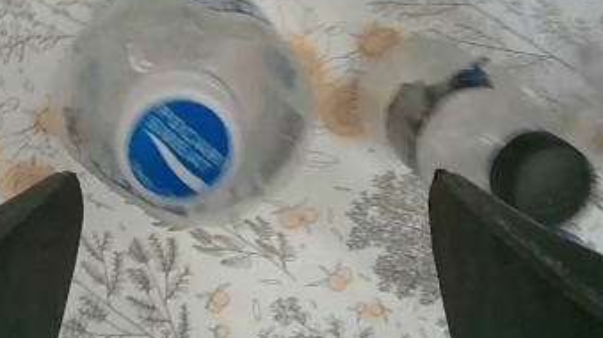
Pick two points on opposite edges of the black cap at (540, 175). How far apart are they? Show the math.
Physical size ≈ 3.1 cm
Edges: (501, 149), (583, 204)
Apparent size = √((583 - 501)² + (204 - 149)²) = 99 px
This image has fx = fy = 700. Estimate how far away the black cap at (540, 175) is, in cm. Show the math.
Distance = focal length · physical size / apparent size = 700 · 3.1 / 99 = 21.9 cm
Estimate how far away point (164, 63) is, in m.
0.165
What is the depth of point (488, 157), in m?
0.240
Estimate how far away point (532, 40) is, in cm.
37.6
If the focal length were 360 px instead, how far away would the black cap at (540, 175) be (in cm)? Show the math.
Distance = focal length · physical size / apparent size = 360 · 3.1 / 99 = 11.3 cm
